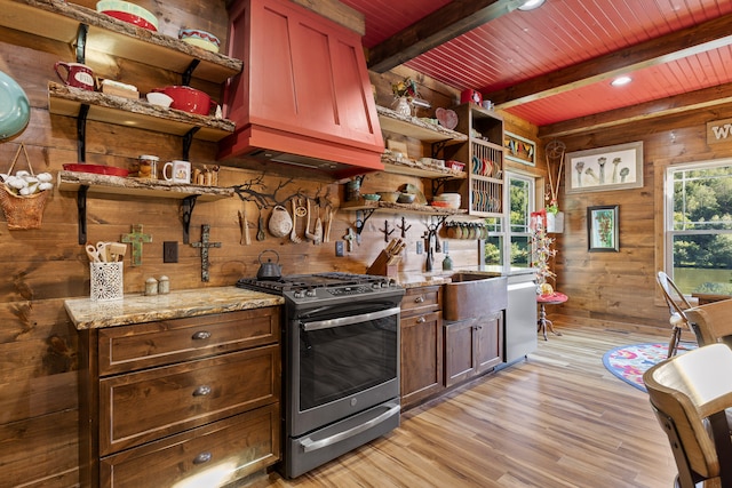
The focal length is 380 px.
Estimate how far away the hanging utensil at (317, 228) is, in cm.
280.9
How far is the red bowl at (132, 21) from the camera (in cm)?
181.4
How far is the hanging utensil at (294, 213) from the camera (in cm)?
268.5
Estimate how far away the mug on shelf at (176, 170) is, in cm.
198.8
